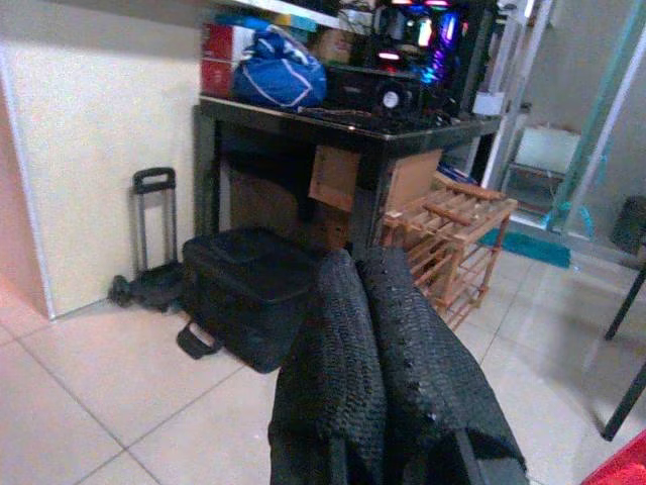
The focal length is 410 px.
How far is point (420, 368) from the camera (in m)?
0.06
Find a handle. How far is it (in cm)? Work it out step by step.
Pixel: (142, 187)
Opposite edges: (133, 183), (175, 176)
Apparent span = sqrt((175 - 133)**2 + (183 - 176)**2) = 43 px
Physical span ~ 13.5 cm
Distance from the camera = focal length * physical span / apparent span = 410 * 13.5 / 43 = 128.7 cm
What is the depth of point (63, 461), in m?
0.82
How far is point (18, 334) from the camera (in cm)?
109.0
